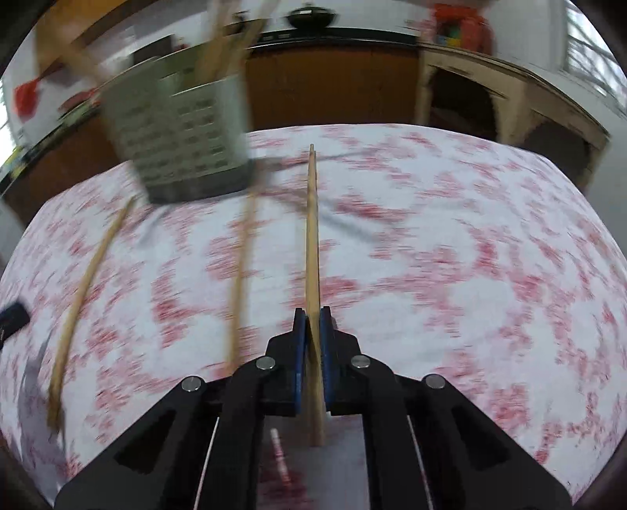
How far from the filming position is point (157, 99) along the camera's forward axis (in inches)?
5.05

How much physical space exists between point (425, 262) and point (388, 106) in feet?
4.481

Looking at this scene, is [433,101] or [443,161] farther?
[433,101]

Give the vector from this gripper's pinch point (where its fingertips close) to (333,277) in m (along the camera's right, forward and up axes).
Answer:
(0.011, 0.019, 0.023)

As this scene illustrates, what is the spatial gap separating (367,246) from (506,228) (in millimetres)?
144

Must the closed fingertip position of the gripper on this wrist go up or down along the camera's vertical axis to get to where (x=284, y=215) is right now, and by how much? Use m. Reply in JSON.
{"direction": "up", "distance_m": 0.067}

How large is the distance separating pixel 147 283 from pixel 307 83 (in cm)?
128.8

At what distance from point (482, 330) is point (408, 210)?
112mm

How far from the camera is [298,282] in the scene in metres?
0.147

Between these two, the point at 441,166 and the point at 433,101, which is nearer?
the point at 441,166

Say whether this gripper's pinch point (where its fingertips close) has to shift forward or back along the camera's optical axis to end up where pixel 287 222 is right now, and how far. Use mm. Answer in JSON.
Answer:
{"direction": "forward", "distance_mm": 54}

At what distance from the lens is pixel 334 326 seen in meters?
0.128

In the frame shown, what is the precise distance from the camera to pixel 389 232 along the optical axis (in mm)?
171

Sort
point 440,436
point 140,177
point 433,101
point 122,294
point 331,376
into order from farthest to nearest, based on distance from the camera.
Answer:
1. point 433,101
2. point 140,177
3. point 122,294
4. point 331,376
5. point 440,436

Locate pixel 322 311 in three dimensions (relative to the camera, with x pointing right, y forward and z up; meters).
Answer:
(0.005, 0.116, -0.028)

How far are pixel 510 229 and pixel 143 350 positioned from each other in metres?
0.311

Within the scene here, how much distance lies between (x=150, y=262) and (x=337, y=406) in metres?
0.175

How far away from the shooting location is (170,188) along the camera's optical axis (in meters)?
0.199

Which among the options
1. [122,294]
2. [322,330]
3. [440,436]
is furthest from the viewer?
[122,294]

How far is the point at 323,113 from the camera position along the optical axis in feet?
3.918

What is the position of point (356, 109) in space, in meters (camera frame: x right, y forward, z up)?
(0.240, 1.177, 0.820)

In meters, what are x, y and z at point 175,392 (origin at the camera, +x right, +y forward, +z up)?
(-0.044, 0.059, -0.044)

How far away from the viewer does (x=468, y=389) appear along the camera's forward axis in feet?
0.317

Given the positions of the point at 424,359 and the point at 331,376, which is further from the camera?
the point at 424,359

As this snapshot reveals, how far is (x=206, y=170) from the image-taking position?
192 mm

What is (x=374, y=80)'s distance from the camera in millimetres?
1029

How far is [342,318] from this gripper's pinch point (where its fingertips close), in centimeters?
1.5
